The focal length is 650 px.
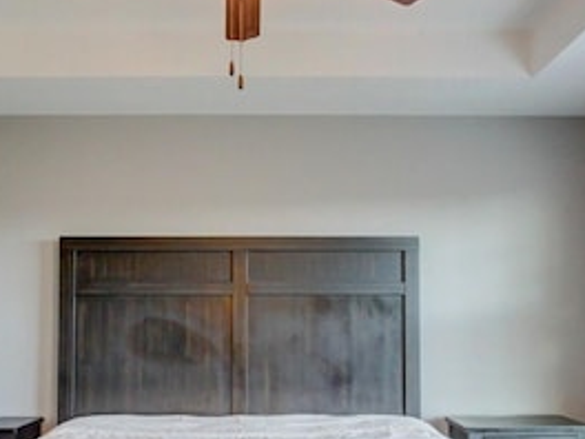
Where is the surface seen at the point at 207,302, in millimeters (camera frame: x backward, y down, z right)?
(-3514, 468, -474)

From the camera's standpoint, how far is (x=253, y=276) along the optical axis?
3549 millimetres

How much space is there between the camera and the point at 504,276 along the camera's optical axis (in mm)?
3678

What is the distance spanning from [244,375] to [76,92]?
67.5 inches

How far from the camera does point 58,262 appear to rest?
11.7 feet

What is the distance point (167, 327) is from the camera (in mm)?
3478

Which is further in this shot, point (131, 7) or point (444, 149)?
point (444, 149)

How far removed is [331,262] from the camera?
3573 millimetres

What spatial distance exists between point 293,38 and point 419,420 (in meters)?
1.98

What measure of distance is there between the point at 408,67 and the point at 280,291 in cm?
131

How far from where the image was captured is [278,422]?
3.04 m

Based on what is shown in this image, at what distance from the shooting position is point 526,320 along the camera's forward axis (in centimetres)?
364

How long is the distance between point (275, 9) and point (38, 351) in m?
2.18

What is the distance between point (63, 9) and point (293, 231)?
1577 millimetres

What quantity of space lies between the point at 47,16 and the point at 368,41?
1.50 metres

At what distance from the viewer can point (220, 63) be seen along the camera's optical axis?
10.3ft

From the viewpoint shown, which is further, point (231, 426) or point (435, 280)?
point (435, 280)

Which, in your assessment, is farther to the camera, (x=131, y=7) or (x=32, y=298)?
(x=32, y=298)

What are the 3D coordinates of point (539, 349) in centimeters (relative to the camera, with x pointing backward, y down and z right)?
(-362, 74, 138)

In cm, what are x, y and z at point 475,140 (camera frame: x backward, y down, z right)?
(-378, -42, 102)

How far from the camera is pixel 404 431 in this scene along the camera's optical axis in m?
2.79
